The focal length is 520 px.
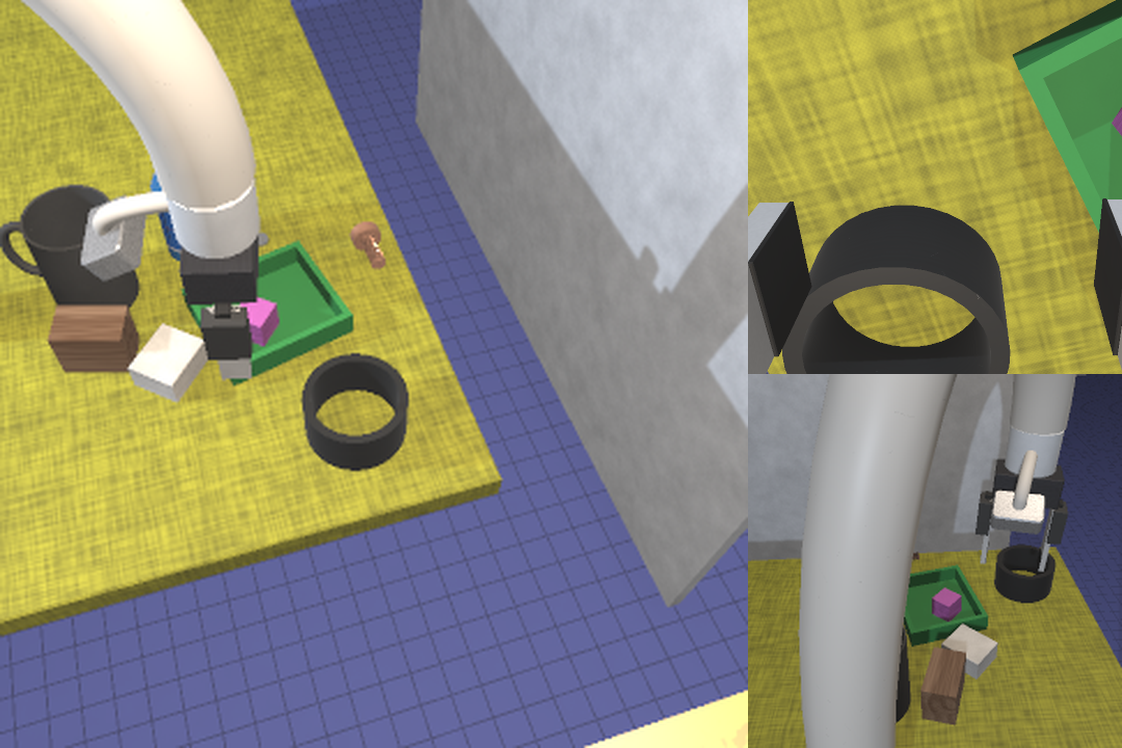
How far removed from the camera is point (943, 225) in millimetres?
228

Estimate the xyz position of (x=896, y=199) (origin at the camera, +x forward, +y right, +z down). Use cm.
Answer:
(23.7, -1.7, 0.6)

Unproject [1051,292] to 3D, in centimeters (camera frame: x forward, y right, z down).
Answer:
(25.7, 5.7, 5.2)

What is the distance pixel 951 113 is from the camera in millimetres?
218

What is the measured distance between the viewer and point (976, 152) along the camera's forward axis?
0.23 m

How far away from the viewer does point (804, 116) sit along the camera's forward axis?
221 millimetres

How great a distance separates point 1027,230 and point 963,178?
0.04 m

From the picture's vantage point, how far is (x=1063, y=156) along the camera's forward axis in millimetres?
197

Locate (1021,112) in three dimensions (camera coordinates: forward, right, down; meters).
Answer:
(0.216, 0.036, -0.031)

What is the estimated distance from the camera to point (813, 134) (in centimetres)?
22.5

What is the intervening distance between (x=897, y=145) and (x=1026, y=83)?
6.6cm

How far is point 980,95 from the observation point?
0.21m

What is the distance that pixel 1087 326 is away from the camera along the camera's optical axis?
26.6 cm

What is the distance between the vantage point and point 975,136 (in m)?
0.22
